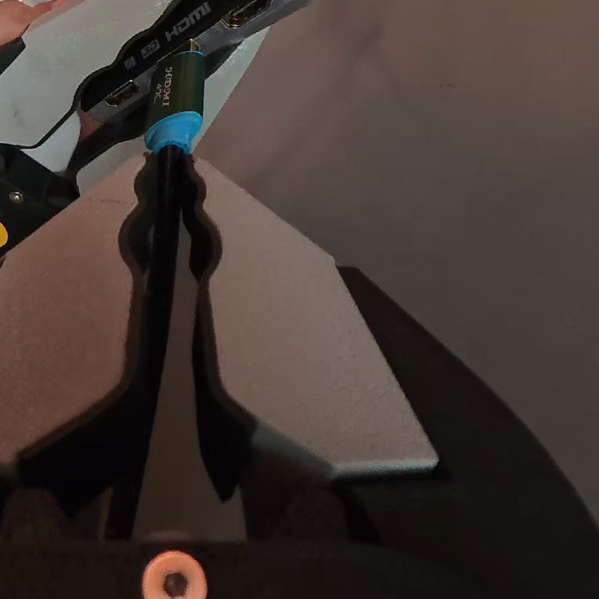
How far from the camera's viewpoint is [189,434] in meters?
0.232

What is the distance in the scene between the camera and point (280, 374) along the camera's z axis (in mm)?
79

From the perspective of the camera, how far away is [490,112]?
21.0 centimetres

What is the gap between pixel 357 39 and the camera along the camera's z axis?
0.263m

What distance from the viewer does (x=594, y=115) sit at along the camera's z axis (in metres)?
0.190

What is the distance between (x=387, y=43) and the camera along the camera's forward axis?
0.249 metres

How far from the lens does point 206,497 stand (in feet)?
0.711

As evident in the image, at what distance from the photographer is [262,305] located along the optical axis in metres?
0.089
